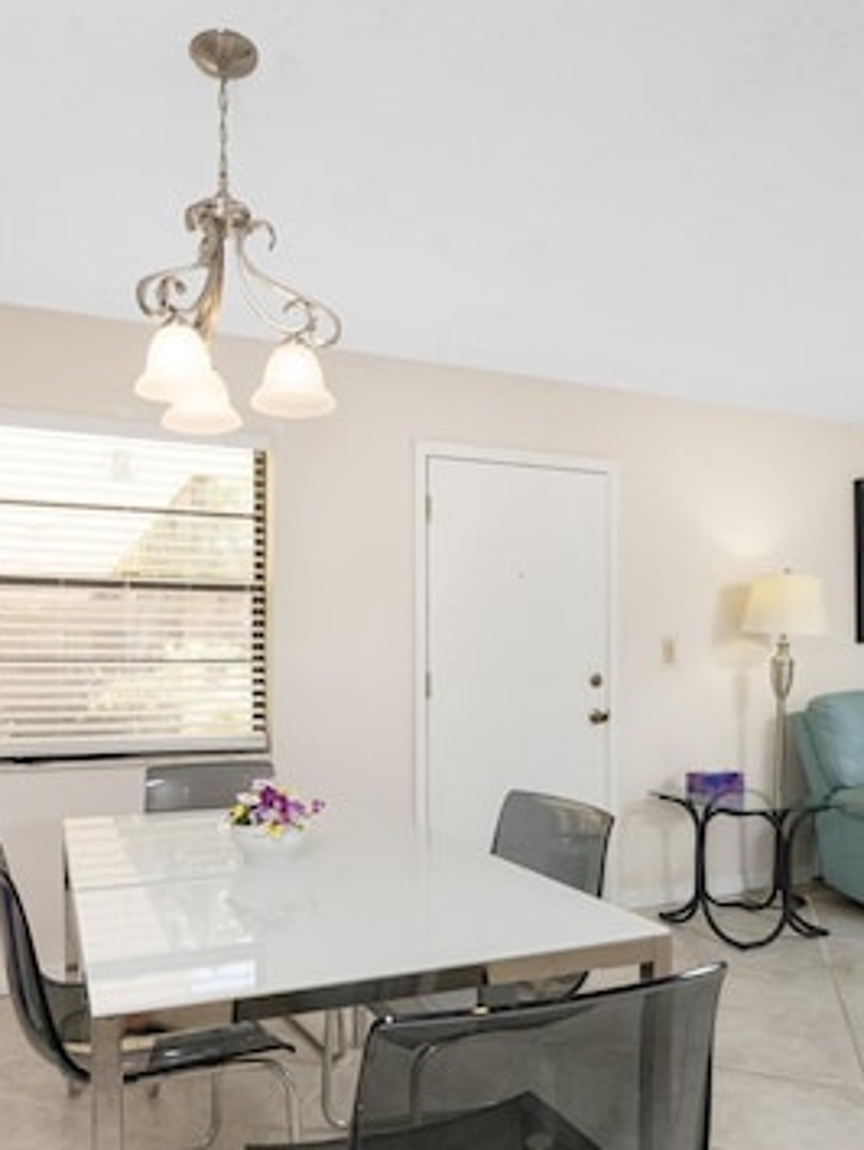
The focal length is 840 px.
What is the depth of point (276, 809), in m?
1.947
